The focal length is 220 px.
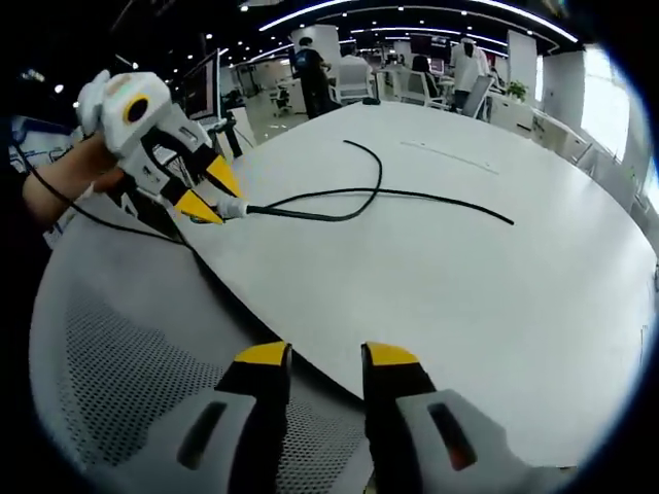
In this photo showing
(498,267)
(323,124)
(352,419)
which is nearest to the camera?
(352,419)

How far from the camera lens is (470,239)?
294 mm

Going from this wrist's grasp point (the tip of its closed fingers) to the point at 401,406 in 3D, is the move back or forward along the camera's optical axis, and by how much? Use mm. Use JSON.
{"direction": "back", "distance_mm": 71}

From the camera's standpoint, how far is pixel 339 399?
7.56 inches

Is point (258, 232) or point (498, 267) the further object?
point (258, 232)

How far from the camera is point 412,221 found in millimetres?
338

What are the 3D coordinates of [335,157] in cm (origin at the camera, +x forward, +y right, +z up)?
(53.8, 1.4, 24.3)

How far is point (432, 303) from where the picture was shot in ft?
0.790

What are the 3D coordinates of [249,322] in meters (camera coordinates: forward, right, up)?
(0.279, -0.112, -0.101)

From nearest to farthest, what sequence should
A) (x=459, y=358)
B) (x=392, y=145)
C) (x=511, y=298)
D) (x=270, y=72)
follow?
(x=459, y=358)
(x=511, y=298)
(x=392, y=145)
(x=270, y=72)

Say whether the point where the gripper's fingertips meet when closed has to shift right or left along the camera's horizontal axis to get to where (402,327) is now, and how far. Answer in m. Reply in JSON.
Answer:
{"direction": "right", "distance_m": 0.079}

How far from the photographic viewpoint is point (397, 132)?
0.631 m

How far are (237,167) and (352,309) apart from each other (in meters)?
0.600

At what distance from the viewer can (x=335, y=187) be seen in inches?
17.24

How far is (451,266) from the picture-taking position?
27.0 centimetres

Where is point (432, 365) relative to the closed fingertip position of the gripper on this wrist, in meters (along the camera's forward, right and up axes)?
(0.066, 0.107, -0.063)

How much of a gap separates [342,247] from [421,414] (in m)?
0.283

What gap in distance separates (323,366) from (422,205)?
30.9 centimetres

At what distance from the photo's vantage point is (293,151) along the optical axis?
0.616 meters

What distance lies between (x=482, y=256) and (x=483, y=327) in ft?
0.377

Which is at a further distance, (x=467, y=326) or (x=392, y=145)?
(x=392, y=145)

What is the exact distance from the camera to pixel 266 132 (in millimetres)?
3379

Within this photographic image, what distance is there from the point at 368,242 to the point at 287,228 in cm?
14.2

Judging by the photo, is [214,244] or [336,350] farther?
[214,244]

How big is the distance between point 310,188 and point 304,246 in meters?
0.167

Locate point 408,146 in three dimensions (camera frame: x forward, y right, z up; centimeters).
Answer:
(54.2, 22.3, 29.5)

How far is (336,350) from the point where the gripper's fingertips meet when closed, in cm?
11.1
